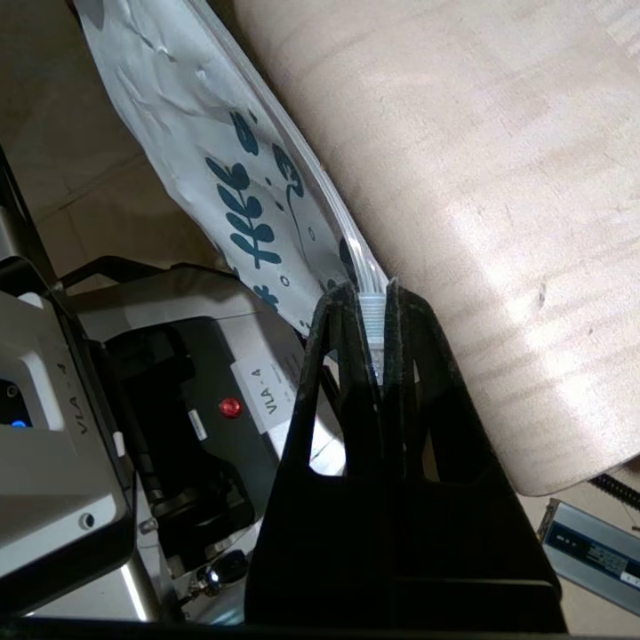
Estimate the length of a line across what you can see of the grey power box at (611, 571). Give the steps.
Physical size ≈ 10.5 cm
Endpoints: (600, 596), (630, 534)
Apparent size = √((630 - 600)² + (596 - 534)²) = 69 px
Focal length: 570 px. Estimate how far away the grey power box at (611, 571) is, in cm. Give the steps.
Depth = focal length · physical size / apparent size = 570 · 10.5 / 69 = 86.7 cm
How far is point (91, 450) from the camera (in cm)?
43.6
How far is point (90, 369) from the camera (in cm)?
50.2
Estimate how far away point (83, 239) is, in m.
1.256
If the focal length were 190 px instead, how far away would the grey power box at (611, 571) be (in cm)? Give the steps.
Depth = focal length · physical size / apparent size = 190 · 10.5 / 69 = 28.9 cm
